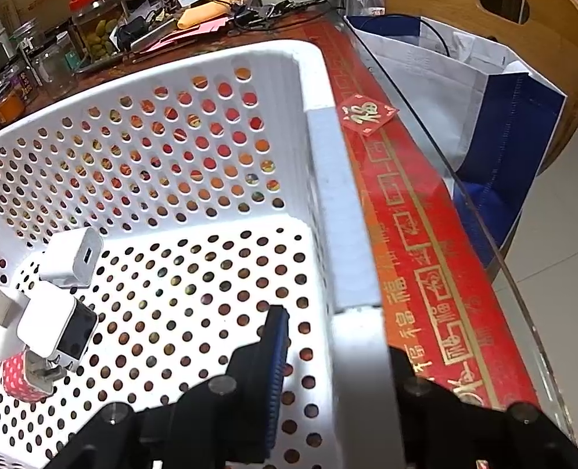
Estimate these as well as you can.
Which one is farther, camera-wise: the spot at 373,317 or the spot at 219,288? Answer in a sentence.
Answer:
The spot at 219,288, it's more distant.
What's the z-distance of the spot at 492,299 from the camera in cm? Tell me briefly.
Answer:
Roughly 19.3 centimeters from the viewpoint.
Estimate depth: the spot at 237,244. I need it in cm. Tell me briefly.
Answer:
23.4 centimeters, roughly.
